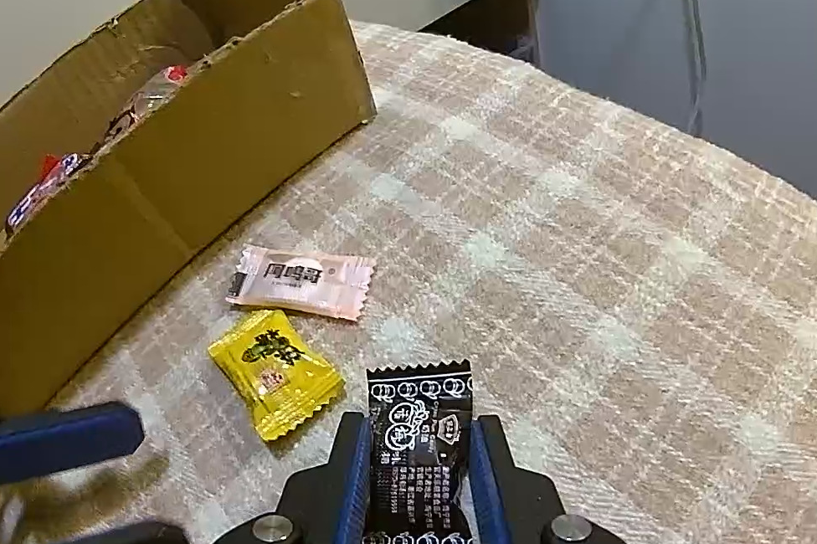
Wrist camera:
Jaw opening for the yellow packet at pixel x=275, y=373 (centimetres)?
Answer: 2.4
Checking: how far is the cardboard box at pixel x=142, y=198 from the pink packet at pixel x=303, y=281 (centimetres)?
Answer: 6.2
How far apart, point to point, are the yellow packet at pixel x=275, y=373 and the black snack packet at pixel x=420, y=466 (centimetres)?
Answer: 5.0
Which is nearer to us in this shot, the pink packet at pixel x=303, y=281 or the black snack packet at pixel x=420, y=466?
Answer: black snack packet
